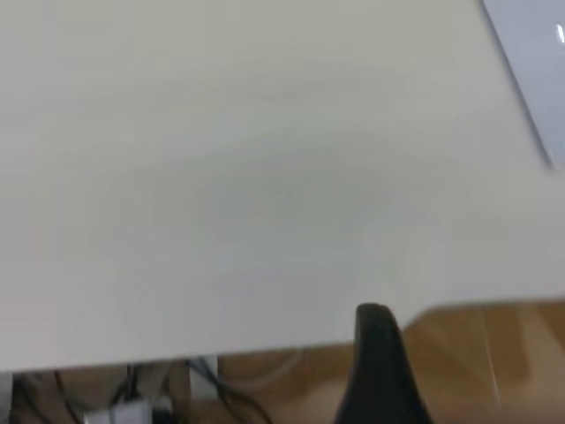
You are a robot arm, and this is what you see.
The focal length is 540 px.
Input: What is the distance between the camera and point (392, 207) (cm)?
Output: Maybe 47.2 cm.
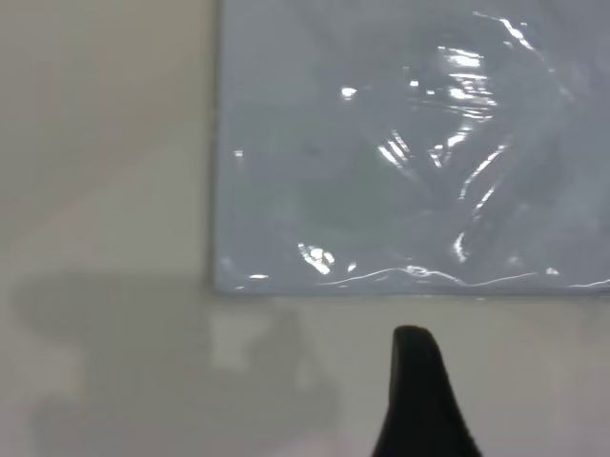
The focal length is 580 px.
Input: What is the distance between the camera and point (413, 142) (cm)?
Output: Maybe 35.6 cm.
